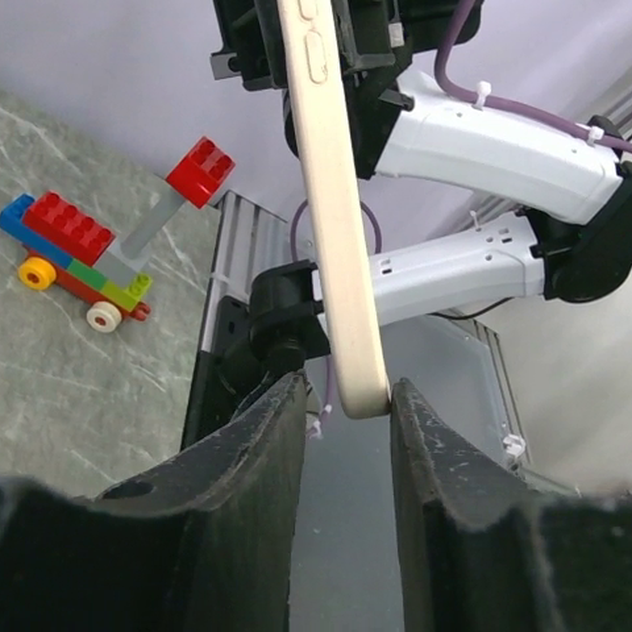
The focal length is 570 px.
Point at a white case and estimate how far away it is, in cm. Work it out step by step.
Position in the image: (320, 117)
Edges: (310, 211), (359, 203)
Span in the image = √((359 − 310)² + (211 − 203)²) = 50 px
Real span ≈ 1.1 cm
Distance from the camera = focal length × real span / span in the image = 570 × 1.1 / 50 = 12.5 cm
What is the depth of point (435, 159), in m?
0.371
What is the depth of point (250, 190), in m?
0.767
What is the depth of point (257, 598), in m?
0.084
